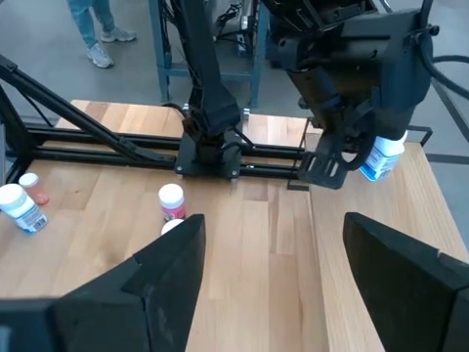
(1) Determine the length of the white bottle @ (x=12, y=199).
Solution: ~3.6 inches
(2) Edge to edge, how wide is the white cap @ (x=170, y=192)?
Solution: ~1.5 inches
(3) Estimate the camera's range to the white cap @ (x=170, y=192).
Solution: ~19.9 inches
